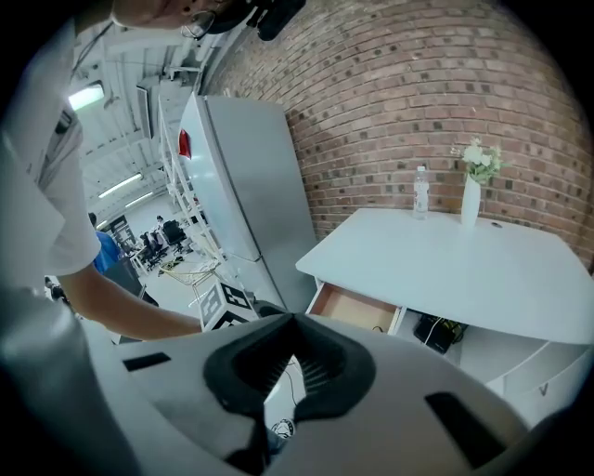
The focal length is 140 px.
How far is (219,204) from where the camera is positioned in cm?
62.2

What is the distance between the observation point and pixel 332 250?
487mm

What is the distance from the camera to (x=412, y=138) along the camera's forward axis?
437mm

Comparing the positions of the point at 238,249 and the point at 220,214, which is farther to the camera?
the point at 238,249

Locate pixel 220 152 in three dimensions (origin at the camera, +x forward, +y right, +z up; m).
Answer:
(0.485, -0.319, 0.366)

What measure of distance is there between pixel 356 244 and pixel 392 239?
12.9 centimetres

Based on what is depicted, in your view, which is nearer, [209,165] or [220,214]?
[209,165]

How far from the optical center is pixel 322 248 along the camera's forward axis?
513 millimetres

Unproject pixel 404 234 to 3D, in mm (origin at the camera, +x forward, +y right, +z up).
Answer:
(445, 395, 23)

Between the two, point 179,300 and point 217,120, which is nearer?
point 217,120

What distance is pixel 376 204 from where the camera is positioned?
71.6 centimetres

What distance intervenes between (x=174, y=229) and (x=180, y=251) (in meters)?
0.825

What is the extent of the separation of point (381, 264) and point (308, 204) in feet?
2.535

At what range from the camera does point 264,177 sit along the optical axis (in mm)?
663

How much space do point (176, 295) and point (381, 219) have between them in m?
2.713

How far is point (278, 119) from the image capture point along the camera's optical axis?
673mm

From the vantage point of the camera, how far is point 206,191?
64.3cm

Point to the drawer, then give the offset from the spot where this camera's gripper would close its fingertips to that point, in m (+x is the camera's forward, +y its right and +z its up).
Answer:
(357,310), offset (0.377, 0.240, -0.213)
